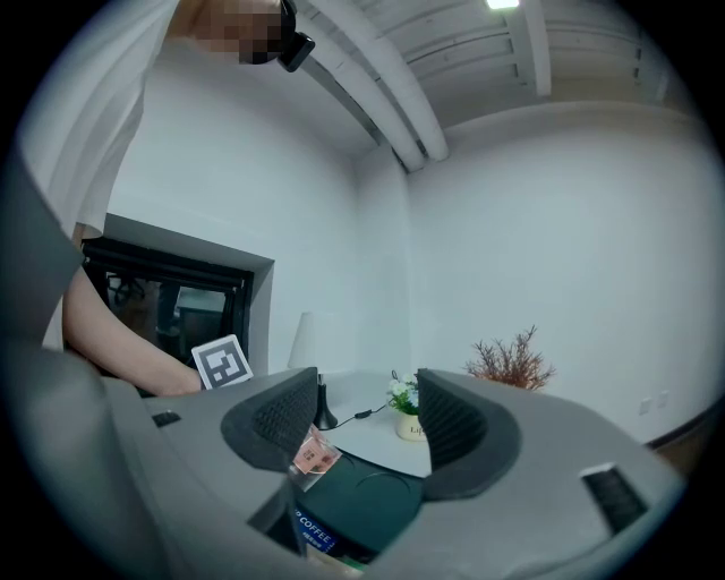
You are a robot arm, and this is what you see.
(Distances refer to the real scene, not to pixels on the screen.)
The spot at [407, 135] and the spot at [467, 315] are fifty-three inches apart.
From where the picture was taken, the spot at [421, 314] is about forty-one inches away.
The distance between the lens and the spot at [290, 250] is thirty-one inches.
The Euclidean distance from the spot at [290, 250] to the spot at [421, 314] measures thirty-three inches.
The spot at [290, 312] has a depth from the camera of twenty-nine inches.
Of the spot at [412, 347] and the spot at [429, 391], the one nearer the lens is the spot at [429, 391].
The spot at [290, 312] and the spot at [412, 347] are twenty-six inches apart.
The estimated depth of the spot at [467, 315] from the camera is thirty-six inches.
